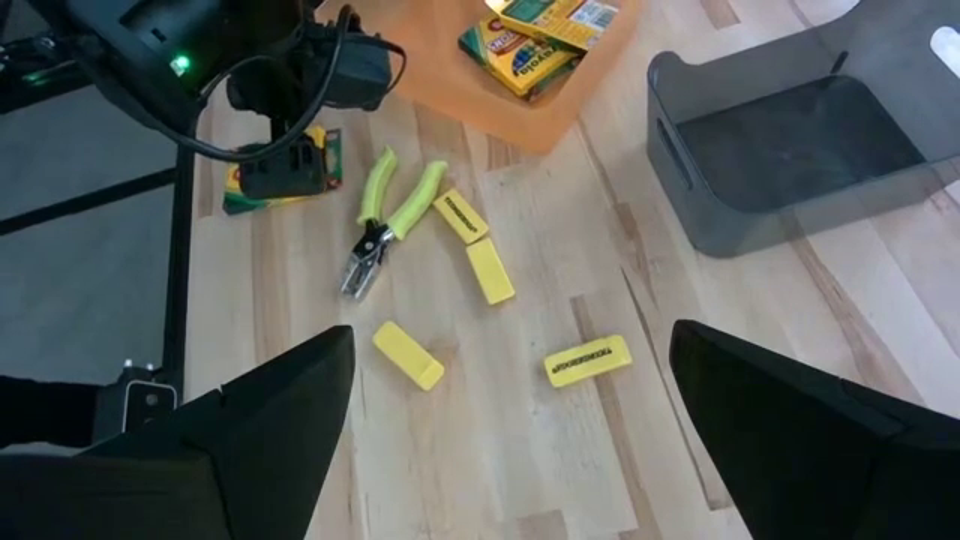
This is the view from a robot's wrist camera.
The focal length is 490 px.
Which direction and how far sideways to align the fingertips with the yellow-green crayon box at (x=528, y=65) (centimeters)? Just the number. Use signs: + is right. +3.3
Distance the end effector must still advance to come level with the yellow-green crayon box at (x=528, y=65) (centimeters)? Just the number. 37.5
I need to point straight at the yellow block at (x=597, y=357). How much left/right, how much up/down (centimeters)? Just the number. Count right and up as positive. [+7.0, -11.8]
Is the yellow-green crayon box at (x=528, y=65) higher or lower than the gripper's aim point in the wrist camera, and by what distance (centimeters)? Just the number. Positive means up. +7.3
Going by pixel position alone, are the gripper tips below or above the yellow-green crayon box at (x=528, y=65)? below
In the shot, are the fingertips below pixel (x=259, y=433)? no
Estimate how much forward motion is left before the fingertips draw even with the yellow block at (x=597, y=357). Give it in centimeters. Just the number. 19.4
